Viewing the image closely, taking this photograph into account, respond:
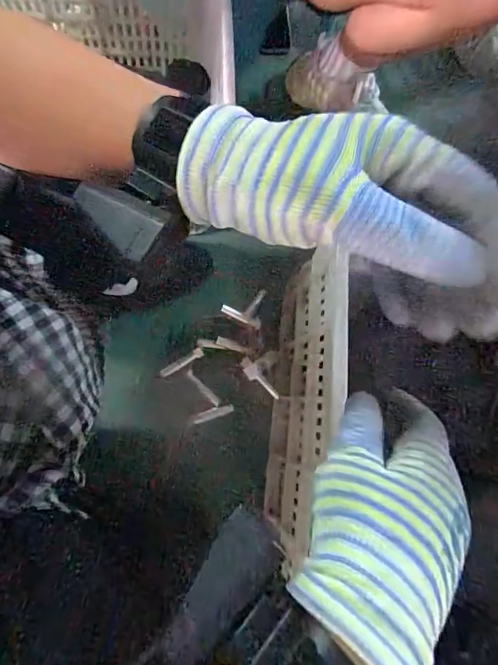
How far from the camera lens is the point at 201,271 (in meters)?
0.694

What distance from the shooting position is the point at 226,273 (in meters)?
0.692

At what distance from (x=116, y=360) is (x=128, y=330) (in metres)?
0.052

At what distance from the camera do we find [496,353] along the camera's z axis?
0.703 metres

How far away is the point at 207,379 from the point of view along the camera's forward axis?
0.705 metres

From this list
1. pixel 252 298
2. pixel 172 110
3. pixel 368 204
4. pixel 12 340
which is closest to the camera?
pixel 368 204

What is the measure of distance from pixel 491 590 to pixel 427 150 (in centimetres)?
72.5

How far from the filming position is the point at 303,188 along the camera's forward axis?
0.519 ft

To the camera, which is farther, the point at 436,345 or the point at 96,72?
the point at 436,345

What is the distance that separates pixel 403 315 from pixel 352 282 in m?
0.100

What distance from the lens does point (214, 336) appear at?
70.0cm

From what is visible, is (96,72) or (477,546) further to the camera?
(477,546)

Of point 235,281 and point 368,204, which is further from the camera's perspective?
point 235,281

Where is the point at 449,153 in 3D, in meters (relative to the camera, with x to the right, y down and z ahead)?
(0.077, -0.071, 0.159)

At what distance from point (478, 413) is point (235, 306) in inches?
16.00

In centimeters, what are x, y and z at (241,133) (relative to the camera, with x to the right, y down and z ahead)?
(-0.4, -9.1, 17.2)

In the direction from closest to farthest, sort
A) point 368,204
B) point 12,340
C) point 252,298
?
point 368,204, point 12,340, point 252,298

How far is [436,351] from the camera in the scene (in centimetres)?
75.5

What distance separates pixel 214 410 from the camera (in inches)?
27.73

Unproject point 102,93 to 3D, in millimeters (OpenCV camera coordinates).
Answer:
(-79, -129, 192)

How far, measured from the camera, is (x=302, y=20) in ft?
2.218

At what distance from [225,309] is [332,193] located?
0.542 m

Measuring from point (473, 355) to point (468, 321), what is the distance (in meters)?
0.053
